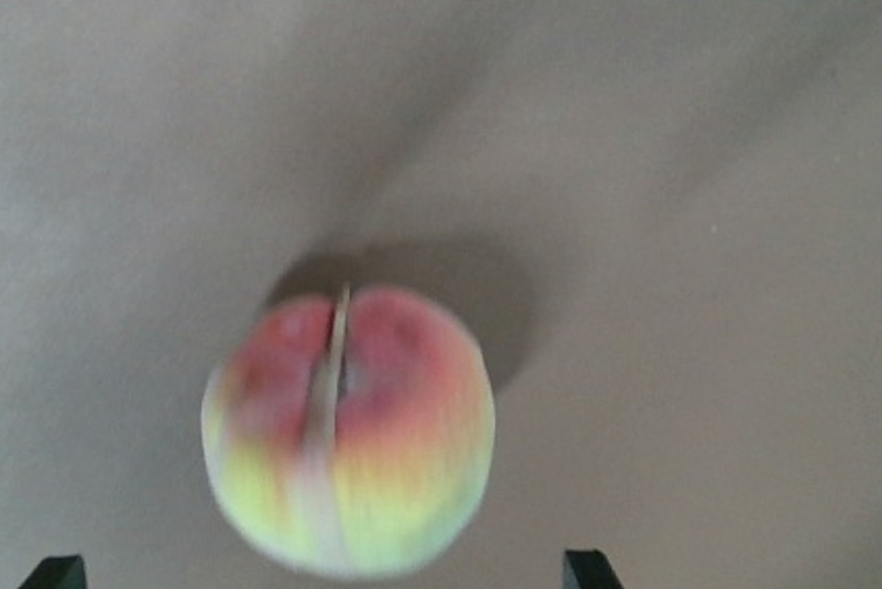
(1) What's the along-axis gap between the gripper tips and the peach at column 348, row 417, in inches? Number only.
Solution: 0.9
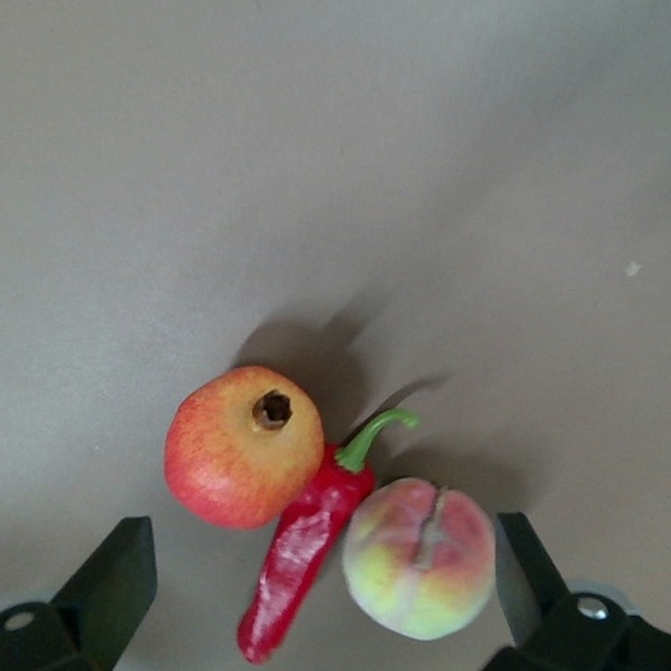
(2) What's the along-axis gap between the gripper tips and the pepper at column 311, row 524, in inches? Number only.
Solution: 5.6
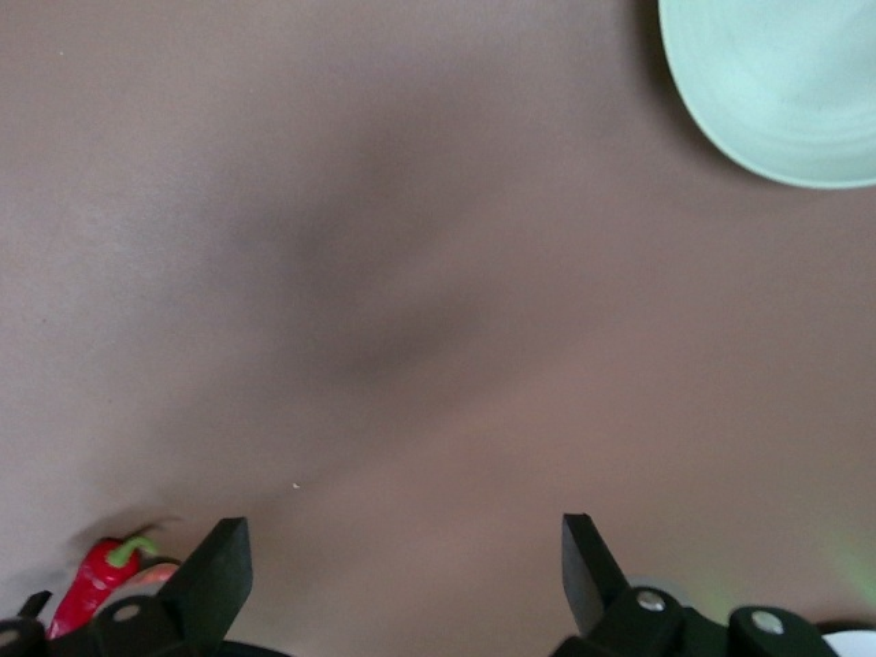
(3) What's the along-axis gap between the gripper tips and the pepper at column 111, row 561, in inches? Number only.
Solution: 10.5
